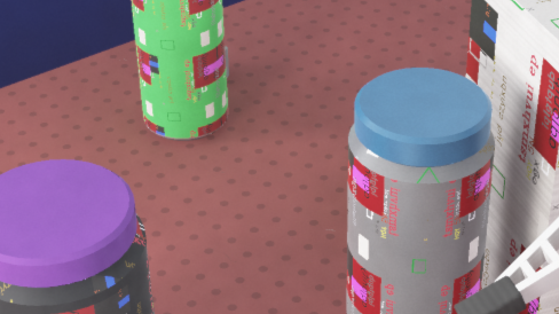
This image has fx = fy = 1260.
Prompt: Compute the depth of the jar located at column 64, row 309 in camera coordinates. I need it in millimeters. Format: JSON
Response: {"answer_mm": 500}

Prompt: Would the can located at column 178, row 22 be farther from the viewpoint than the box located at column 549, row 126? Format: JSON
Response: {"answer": true}

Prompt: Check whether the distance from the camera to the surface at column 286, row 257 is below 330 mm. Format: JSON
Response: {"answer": false}

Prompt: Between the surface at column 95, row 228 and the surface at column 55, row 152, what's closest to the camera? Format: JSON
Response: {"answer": "surface at column 95, row 228"}

